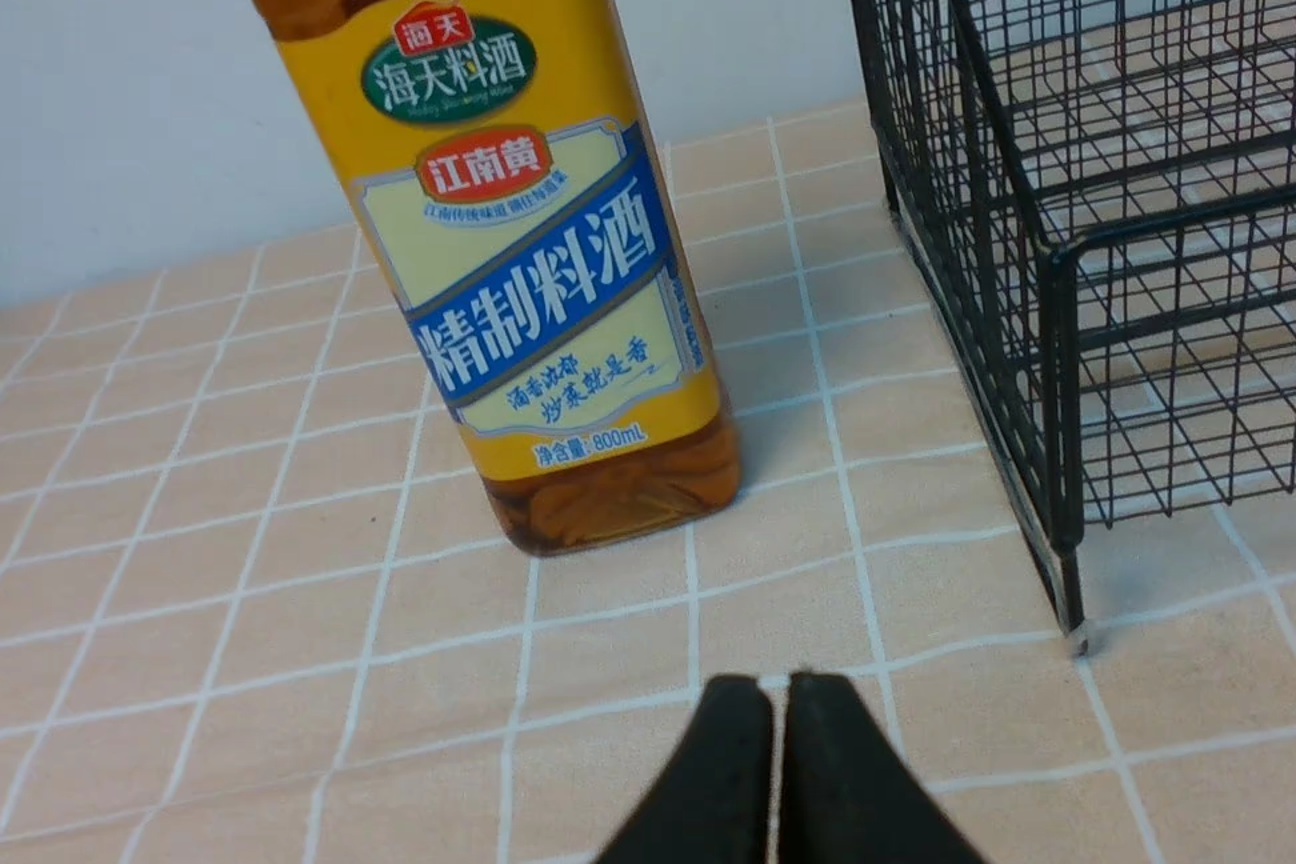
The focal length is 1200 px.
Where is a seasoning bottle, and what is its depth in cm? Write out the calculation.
Pixel: (534, 235)
Edge pixels: (382, 269), (665, 188)
Size in the image = sqrt((665 - 382)^2 + (269 - 188)^2) = 294 px
Physical size ≈ 7.8 cm
Depth = focal length * physical size / size in the image = 1200 * 7.8 / 294 = 31.8 cm
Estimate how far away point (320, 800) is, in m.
0.34
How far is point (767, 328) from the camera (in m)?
0.47
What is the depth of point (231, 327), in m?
0.54
